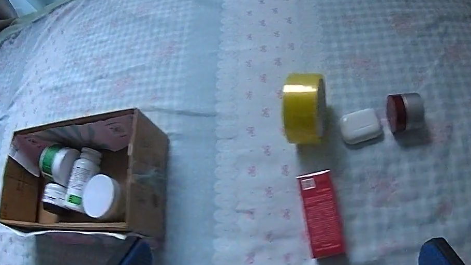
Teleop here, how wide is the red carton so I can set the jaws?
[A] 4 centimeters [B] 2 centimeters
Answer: A
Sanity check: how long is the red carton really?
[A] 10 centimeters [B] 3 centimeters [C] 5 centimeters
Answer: A
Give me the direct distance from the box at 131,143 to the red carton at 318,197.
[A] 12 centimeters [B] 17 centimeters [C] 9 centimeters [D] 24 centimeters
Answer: D
